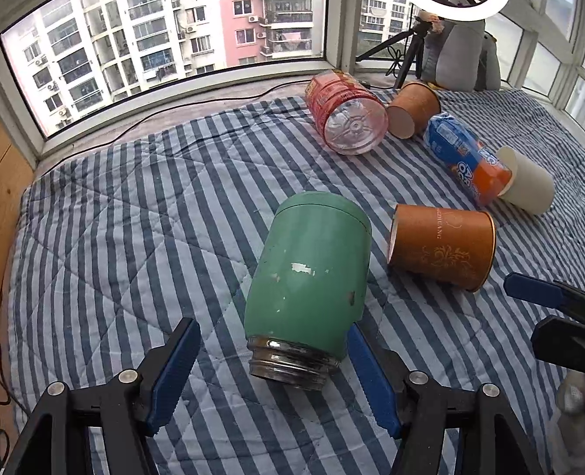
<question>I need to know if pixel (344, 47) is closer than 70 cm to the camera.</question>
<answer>yes</answer>
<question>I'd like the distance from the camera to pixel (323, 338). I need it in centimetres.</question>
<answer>13.6 cm</answer>
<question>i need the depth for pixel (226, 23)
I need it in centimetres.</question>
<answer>38.3 cm</answer>
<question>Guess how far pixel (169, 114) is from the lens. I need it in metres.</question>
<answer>0.409 m</answer>
